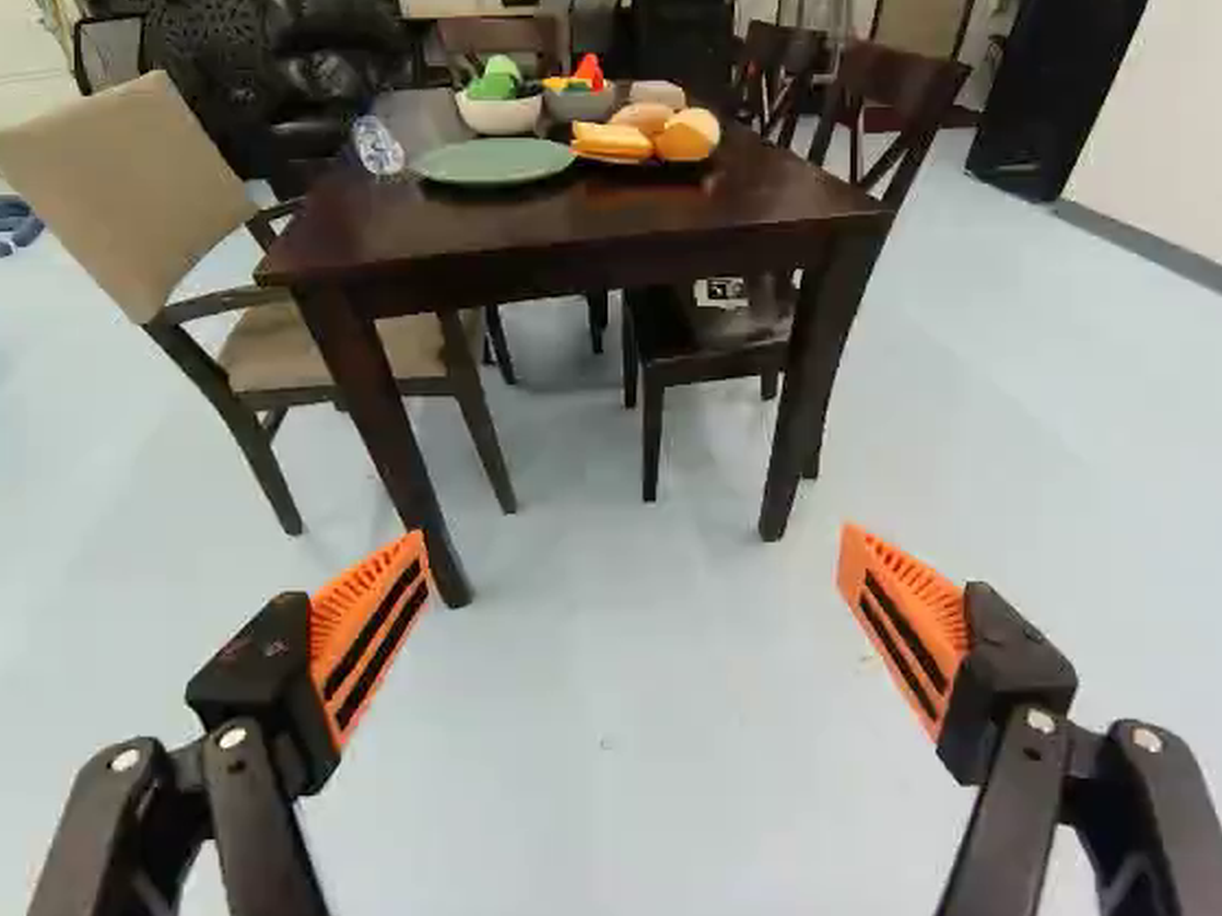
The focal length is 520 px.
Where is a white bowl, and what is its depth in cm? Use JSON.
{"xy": [486, 116], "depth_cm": 96.6}
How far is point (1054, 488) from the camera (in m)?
1.28
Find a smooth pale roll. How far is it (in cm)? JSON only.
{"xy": [691, 136], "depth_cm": 80.2}
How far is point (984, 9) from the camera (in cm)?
460.4
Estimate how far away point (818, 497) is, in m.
1.25
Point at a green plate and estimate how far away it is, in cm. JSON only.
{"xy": [486, 160], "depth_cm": 85.1}
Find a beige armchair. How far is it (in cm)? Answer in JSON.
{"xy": [119, 169], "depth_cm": 77.3}
